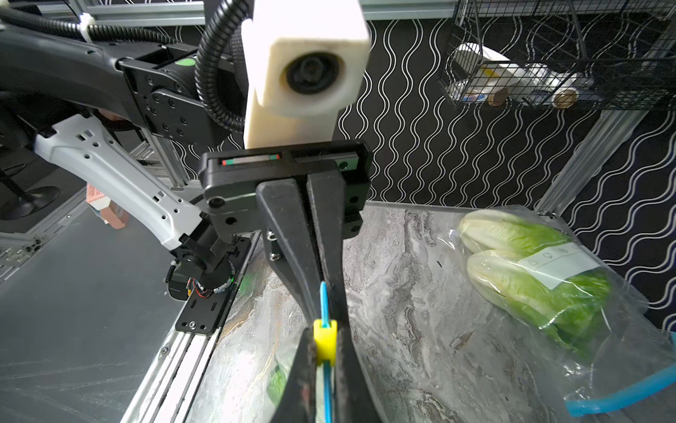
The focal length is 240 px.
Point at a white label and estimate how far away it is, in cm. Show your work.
Pixel: (559, 262)
Endpoints: (550, 246), (566, 278)
Size in pixels = sqrt((566 - 550)**2 + (278 - 246)**2) = 36 px
Physical size ~ 5.2 cm
Depth = focal length * physical size / size in pixels = 240 * 5.2 / 36 = 34.7 cm
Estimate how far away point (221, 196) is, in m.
0.123
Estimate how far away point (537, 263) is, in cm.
37.2
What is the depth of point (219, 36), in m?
0.111
